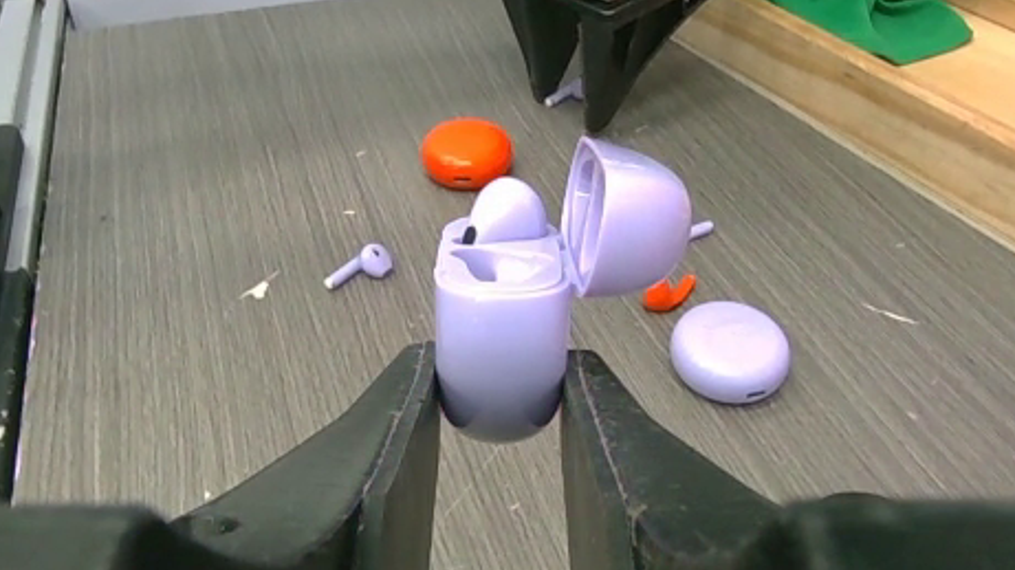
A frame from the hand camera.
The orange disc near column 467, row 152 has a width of 4.8 centimeters.
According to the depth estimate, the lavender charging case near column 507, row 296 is 12.0 centimeters from the camera.
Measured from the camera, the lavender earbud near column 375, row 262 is 40.5 centimeters away.
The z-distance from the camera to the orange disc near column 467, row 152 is 45.7 centimeters.
